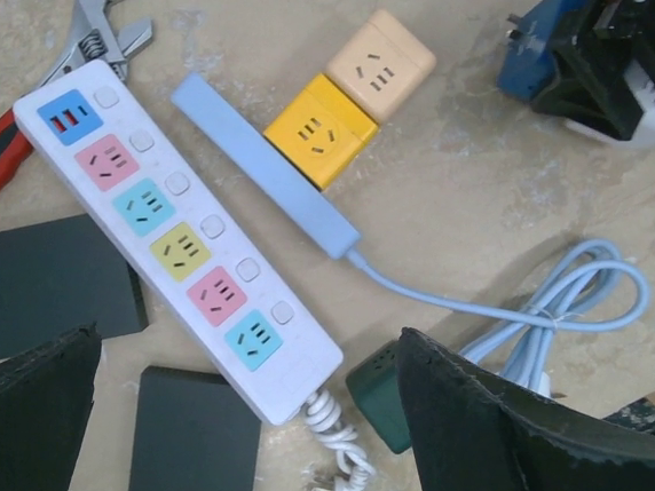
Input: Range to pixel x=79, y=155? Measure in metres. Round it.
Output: 0.33 m
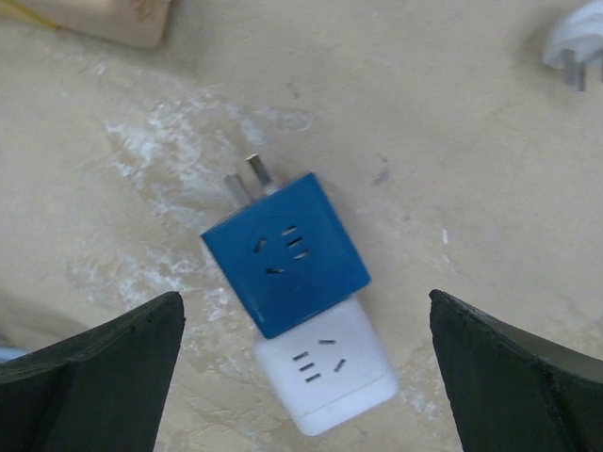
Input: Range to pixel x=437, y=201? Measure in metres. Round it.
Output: 0.24 m
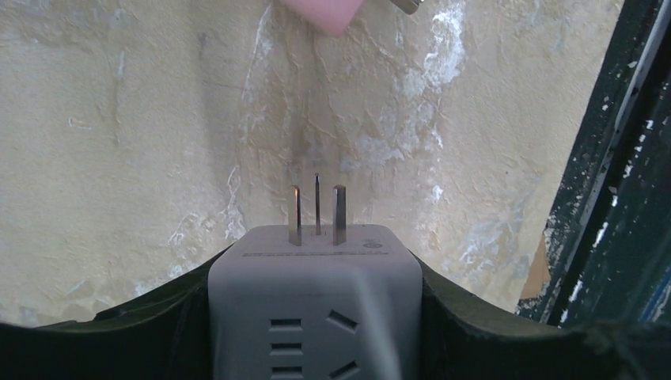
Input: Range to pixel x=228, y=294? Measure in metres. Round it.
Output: 0.09 m
